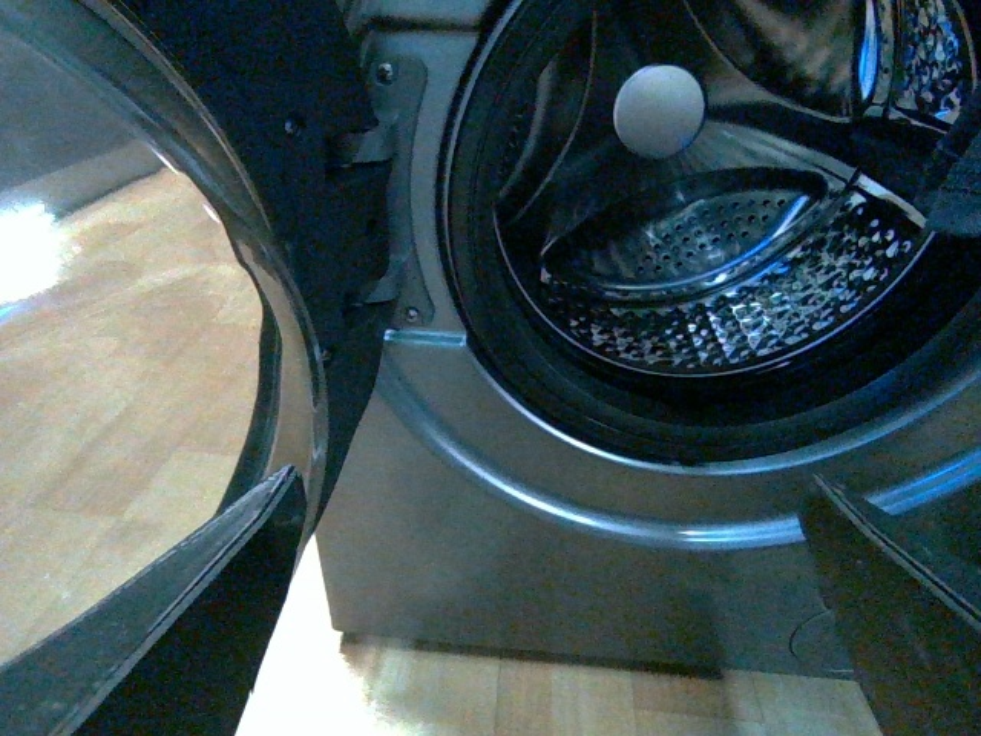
Wrist-cam up/down from the gripper's centerline toward the washing machine located at (521, 537): Down
the washing machine located at (521, 537) along-axis offset from fingertips: 0.29 m
